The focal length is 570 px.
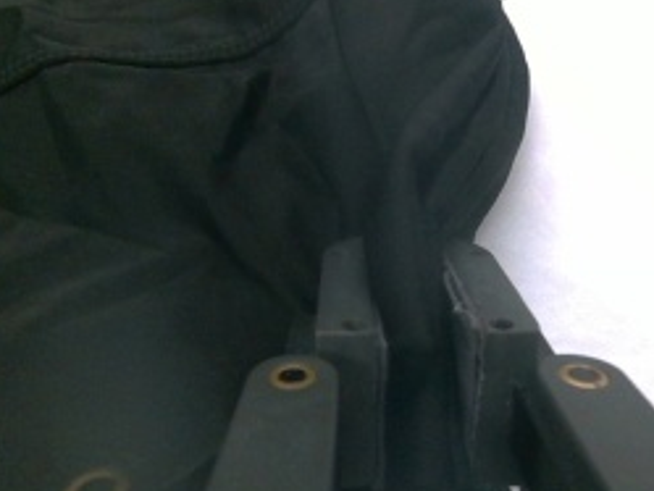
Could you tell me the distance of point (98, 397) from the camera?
12.0 cm

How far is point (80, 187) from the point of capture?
0.148m

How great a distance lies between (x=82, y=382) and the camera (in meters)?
0.122

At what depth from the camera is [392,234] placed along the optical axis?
92 mm

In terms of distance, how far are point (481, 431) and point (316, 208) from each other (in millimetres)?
69

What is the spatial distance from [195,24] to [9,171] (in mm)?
66

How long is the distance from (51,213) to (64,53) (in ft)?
0.155

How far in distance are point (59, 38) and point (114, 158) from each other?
0.169 feet

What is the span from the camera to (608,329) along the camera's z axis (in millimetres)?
131

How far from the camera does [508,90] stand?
0.113 m

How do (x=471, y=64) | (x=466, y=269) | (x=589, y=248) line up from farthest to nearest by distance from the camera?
(x=589, y=248)
(x=471, y=64)
(x=466, y=269)

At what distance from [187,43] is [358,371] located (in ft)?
0.404

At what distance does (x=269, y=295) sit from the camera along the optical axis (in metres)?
0.132

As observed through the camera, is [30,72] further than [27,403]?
Yes

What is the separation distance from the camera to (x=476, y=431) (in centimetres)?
7.4

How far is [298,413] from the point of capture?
0.203ft

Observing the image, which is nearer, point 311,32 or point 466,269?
point 466,269

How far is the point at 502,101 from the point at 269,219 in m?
0.057

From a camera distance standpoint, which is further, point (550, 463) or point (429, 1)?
point (429, 1)

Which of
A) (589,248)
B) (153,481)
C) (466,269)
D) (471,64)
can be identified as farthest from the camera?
(589,248)

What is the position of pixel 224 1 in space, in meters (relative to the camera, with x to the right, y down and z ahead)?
(-0.030, -0.072, 0.171)

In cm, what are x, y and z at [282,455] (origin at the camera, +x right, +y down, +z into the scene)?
(-0.4, 2.1, 5.6)

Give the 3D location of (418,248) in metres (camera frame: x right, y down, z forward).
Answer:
(0.015, 0.000, 0.091)
